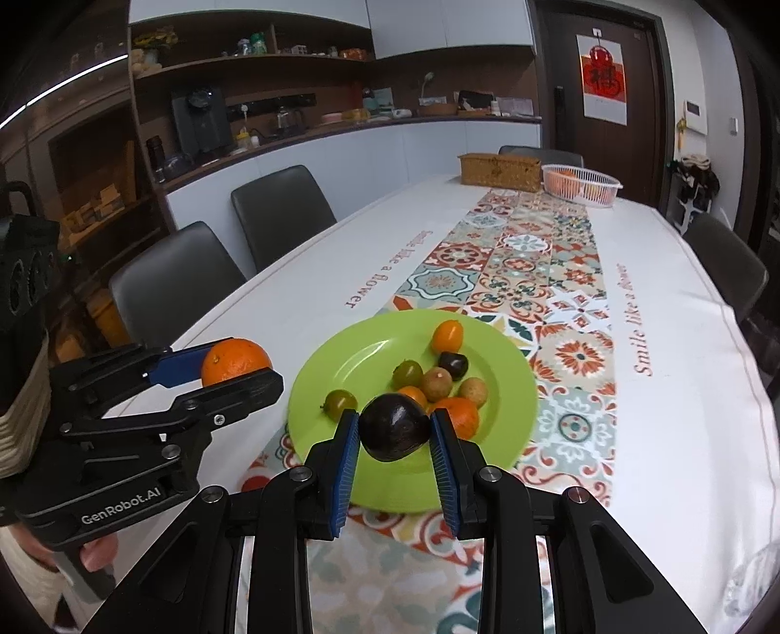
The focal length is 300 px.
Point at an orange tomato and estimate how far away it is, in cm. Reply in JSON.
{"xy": [448, 335], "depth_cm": 28.1}
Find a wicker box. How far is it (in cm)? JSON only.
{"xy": [488, 170], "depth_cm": 80.5}
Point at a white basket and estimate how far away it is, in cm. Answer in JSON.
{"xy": [591, 188], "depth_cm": 65.3}
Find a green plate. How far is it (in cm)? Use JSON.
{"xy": [359, 360], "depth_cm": 30.8}
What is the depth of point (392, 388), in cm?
27.8
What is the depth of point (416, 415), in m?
0.11
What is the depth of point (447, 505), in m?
0.08
